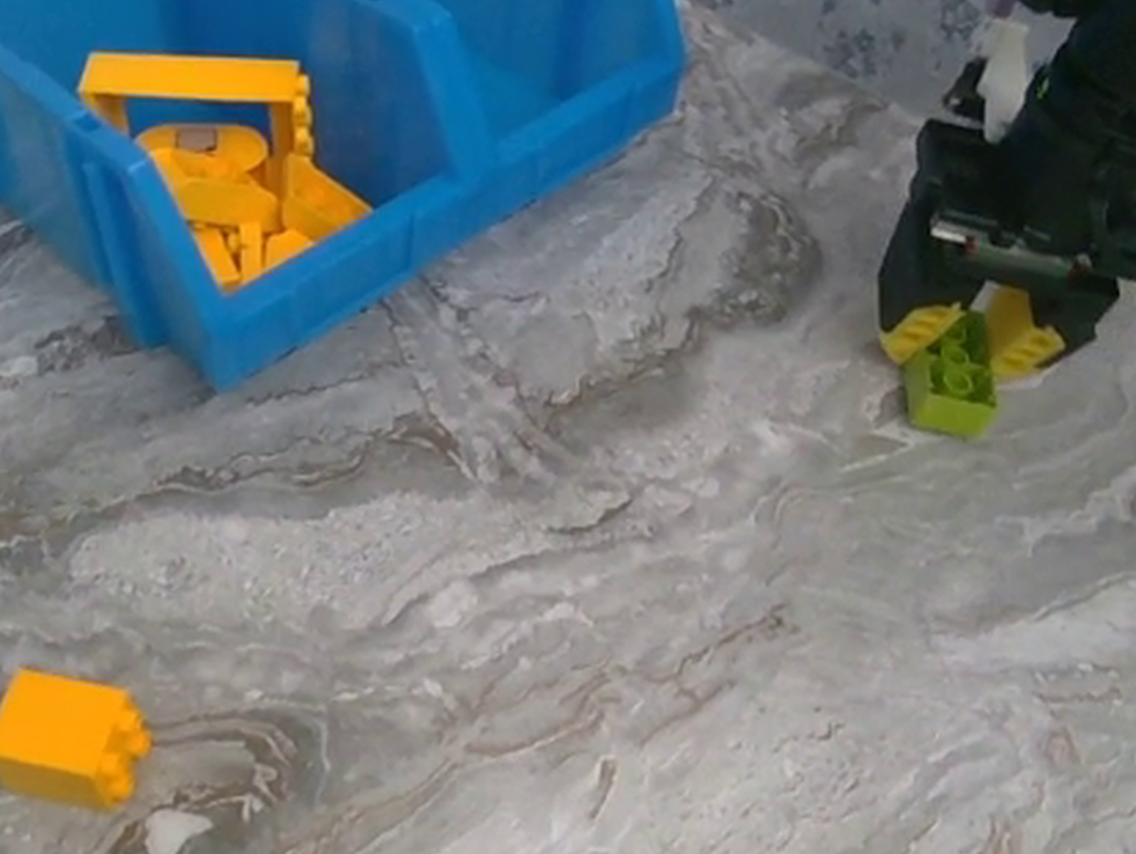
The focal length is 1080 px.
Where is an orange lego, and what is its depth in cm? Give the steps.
Pixel: (64, 740)
Endpoints: (55, 798), (78, 680)
Span in pixels = √((78 - 55)² + (798 - 680)²) = 120 px
Actual span ≈ 4.0 cm
Depth = focal length · actual span / span in pixels = 1080 · 4.0 / 120 = 36.0 cm
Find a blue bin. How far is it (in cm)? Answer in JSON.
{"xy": [437, 39], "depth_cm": 45.0}
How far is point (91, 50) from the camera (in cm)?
54.6
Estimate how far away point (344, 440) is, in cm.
46.4
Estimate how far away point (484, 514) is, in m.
0.45
